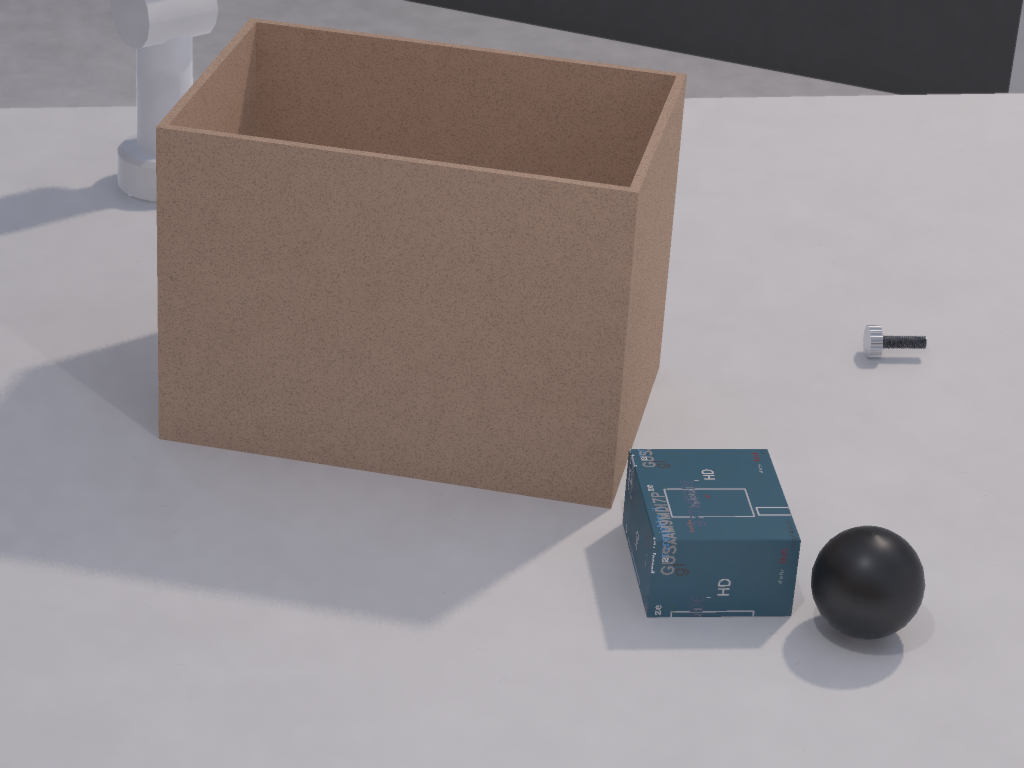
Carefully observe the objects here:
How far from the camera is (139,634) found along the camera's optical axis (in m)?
1.50

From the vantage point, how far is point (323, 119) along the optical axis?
1.78 metres

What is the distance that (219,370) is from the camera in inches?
65.57

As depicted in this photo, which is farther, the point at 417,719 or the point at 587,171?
the point at 587,171

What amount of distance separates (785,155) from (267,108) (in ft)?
1.80

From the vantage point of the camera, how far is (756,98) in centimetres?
227.9

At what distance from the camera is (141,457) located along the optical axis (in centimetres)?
167.7

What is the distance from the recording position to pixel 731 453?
1.61m

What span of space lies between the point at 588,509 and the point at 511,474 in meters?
0.05

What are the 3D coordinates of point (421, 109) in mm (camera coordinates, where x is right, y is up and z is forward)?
(-61, 186, 1766)

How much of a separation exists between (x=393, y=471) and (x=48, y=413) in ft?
0.78

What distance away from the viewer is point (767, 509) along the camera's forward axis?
1.56 metres

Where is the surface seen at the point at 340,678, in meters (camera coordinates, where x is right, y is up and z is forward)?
(-0.097, -0.167, 1.474)

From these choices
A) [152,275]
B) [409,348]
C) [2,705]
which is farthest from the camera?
[152,275]

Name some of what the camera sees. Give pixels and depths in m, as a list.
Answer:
- box (710, 533): 1.530 m
- bolt (882, 342): 1.841 m

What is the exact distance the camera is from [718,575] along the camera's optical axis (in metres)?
1.54

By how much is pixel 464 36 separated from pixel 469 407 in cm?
278.3

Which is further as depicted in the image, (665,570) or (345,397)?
(345,397)
